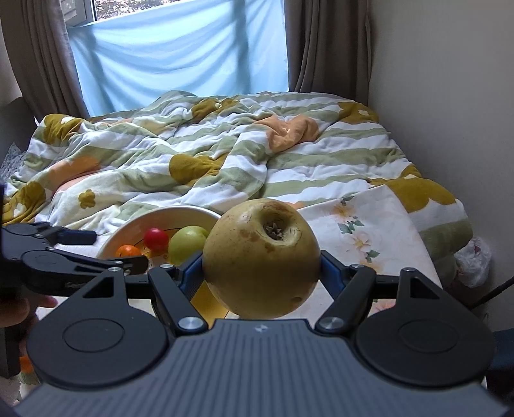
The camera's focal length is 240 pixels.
depth of the rumpled striped quilt located at (193, 160) (m): 0.656
